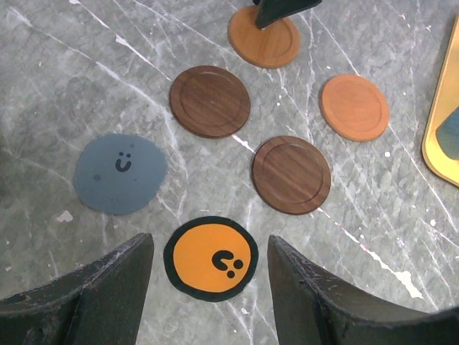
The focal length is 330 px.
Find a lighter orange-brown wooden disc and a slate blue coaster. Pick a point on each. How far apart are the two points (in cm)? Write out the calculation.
Lighter orange-brown wooden disc: at (272, 46), depth ≈ 39.9 cm
Slate blue coaster: at (120, 169), depth ≈ 32.8 cm
Offset in the image plane ≈ 22.5 cm
Depth offset = 39.9 − 32.8 = 7.1 cm
Straight-line distance = √(offset in the image plane² + depth offset²) = √(22.5² + 7.1²) = 23.6 cm
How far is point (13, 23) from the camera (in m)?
0.35
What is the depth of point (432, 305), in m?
0.35
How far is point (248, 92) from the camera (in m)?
0.38
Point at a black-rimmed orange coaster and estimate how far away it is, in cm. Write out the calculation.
Position in the image: (210, 255)
Edges: (171, 238), (251, 278)
Size in pixels = √((251 − 171)² + (278 − 238)²) = 89 px
Real size ≈ 8.7 cm
Distance from the camera = focal length × real size / size in pixels = 330 × 8.7 / 89 = 32.3 cm
